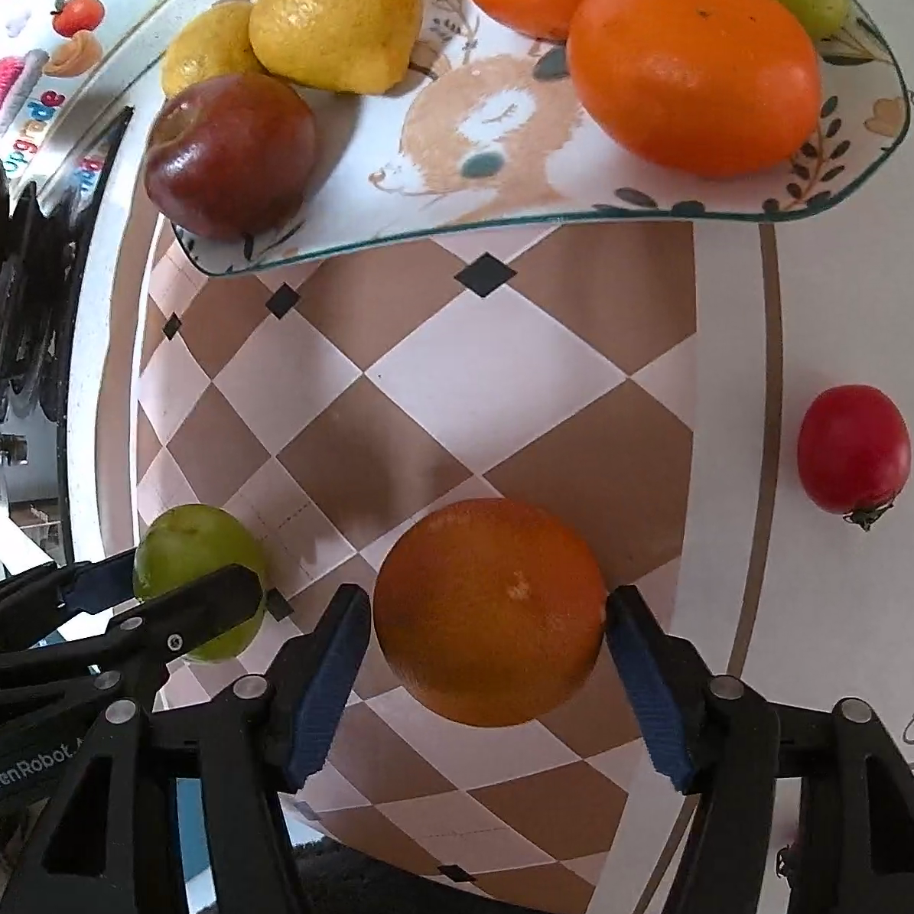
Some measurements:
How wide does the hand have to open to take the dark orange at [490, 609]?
5.4 cm

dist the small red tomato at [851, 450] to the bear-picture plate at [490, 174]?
12.2 cm

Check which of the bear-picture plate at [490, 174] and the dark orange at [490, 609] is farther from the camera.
the bear-picture plate

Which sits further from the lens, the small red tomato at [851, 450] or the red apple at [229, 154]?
the red apple

